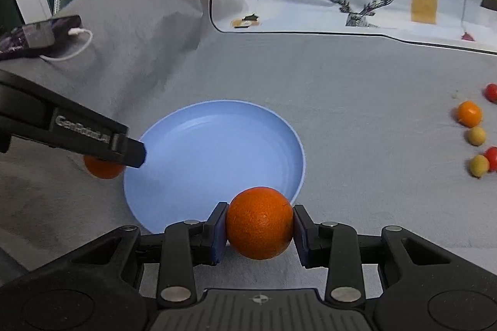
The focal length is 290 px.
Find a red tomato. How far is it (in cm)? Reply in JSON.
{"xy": [494, 156], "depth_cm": 27.7}
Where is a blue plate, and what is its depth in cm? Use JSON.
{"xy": [211, 151], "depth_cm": 33.7}
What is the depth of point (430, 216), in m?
0.264
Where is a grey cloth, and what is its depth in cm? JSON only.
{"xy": [368, 105], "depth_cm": 38.3}
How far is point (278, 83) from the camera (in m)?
0.432
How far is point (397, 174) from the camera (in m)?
0.305
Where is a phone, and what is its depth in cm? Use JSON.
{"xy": [33, 39], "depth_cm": 26.3}
